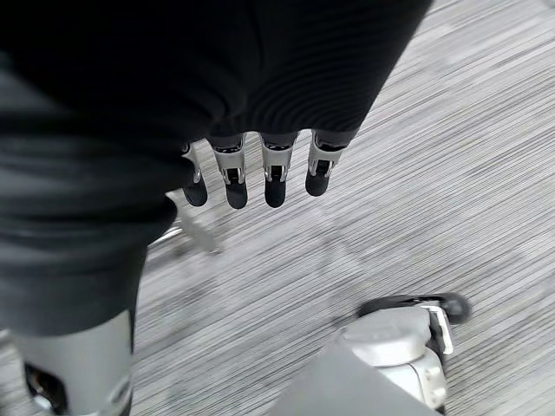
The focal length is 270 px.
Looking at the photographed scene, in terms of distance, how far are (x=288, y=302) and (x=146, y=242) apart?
57.3 centimetres

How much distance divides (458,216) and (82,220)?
673 millimetres

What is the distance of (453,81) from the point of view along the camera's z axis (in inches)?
25.25

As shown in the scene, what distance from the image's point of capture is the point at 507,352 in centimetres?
49.8

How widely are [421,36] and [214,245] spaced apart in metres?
0.74

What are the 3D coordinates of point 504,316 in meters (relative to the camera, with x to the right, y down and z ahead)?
(0.448, 0.179, 0.511)

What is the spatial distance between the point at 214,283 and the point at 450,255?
515 mm

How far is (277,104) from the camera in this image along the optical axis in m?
0.07

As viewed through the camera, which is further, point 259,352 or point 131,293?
point 259,352

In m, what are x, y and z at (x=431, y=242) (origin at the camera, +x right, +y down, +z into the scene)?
(0.345, 0.043, 0.570)

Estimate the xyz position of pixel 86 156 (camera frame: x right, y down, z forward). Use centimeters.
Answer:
(-3.5, -1.3, 5.4)

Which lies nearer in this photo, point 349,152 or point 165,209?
point 165,209

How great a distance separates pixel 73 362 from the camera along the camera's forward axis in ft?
0.24

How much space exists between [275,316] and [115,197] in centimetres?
59.5

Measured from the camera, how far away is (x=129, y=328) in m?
0.09

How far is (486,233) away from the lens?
0.55 m

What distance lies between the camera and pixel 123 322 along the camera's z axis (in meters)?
0.08

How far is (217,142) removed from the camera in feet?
0.41

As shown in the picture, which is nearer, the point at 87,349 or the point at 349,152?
the point at 87,349

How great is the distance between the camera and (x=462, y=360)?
0.51 m

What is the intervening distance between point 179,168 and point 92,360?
5.9 cm
